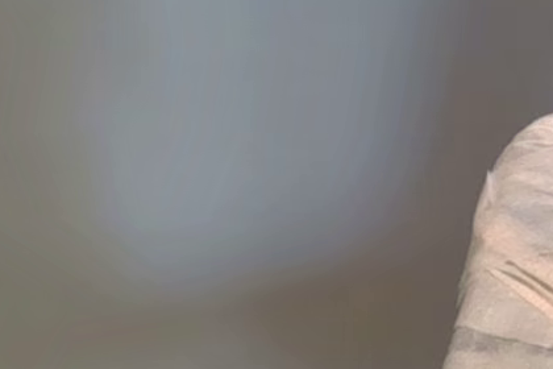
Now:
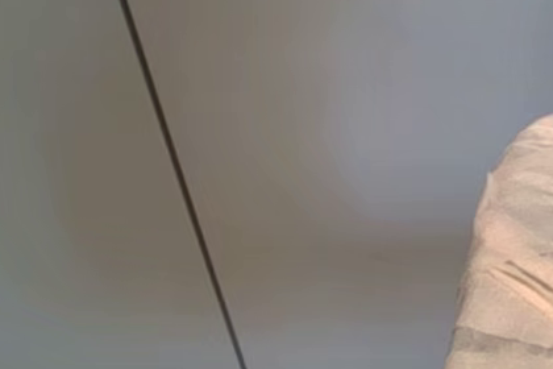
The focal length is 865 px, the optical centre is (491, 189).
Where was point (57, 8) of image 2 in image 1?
out of view
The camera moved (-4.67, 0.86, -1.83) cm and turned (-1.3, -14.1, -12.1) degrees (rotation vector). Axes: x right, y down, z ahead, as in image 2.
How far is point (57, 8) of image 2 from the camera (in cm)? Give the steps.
Same point in image 1: out of view, so can't triangulate
Estimated depth ≈ 46.9 cm
